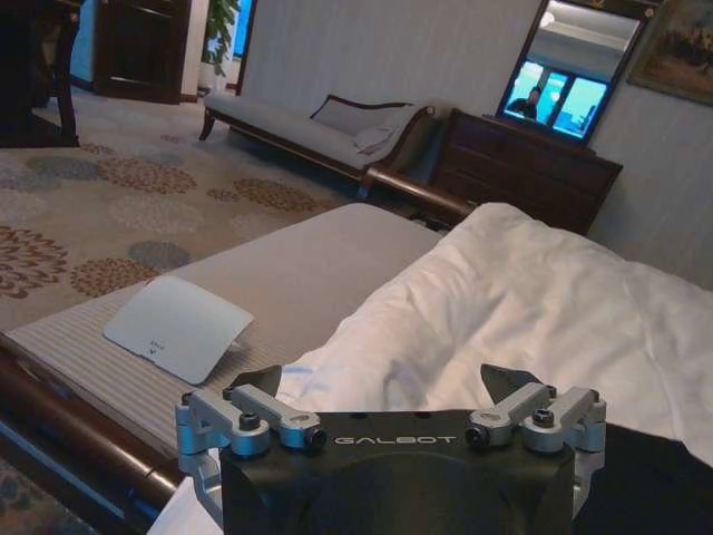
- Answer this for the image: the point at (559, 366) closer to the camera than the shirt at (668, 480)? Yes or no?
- No
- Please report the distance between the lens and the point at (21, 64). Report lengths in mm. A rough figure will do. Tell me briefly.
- Its depth is about 2324 mm.
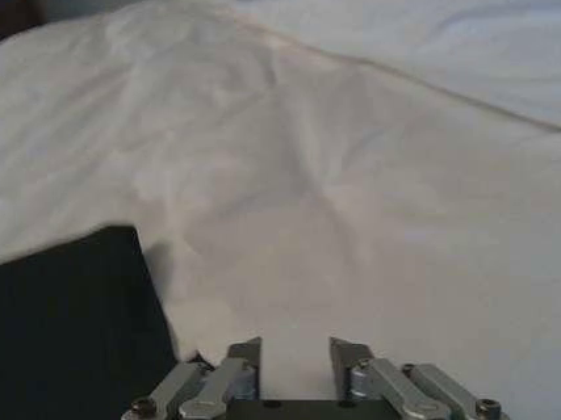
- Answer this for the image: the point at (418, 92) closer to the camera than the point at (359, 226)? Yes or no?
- No
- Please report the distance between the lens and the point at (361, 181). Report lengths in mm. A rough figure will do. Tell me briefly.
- Its depth is about 378 mm.
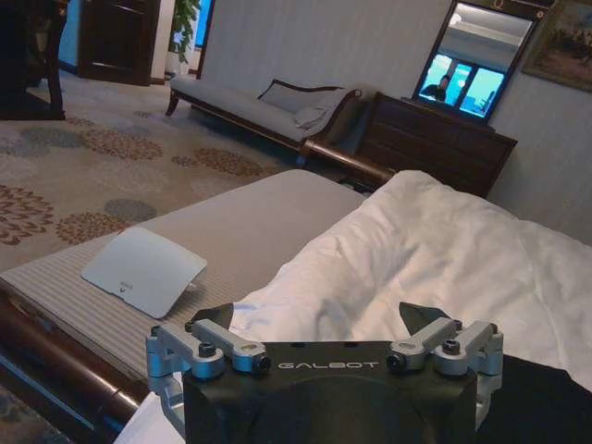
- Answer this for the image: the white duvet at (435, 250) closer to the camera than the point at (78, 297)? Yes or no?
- No
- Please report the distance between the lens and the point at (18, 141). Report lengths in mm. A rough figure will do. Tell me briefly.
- Its depth is about 2065 mm.
